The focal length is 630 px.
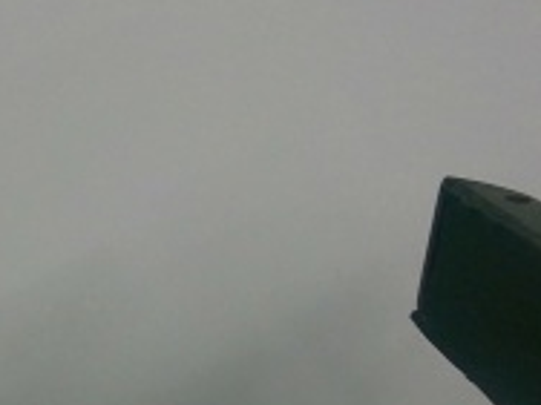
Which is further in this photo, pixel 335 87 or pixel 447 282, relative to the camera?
pixel 335 87

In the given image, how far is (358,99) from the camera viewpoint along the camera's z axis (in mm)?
208

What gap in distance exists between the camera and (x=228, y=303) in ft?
0.50

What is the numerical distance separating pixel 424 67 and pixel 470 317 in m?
0.14

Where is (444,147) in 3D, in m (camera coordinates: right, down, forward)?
(0.049, -0.015, 0.196)

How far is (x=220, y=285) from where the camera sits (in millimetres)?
156

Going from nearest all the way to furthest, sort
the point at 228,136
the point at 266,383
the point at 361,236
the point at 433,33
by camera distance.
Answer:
the point at 266,383 < the point at 361,236 < the point at 228,136 < the point at 433,33

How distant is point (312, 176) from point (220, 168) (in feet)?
0.09

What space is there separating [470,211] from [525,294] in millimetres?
15

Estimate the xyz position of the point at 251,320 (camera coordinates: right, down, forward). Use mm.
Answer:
(-5, 28, 151)

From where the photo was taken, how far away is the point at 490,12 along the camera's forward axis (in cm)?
24.3

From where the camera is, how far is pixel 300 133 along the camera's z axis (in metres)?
0.20

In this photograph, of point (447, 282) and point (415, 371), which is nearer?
point (447, 282)

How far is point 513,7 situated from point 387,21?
45mm

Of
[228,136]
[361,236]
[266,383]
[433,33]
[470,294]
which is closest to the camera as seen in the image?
[470,294]

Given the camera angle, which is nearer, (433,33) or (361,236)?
(361,236)

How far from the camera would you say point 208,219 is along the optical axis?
0.17 meters

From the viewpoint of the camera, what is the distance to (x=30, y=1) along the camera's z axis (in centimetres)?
23.9

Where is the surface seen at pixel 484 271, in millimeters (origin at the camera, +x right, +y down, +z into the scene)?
(30, 10, 97)

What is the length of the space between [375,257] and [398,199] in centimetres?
2.2

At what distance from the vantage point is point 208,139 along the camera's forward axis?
0.629 feet

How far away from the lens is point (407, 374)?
0.476 feet

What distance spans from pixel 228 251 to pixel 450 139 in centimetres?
7.8
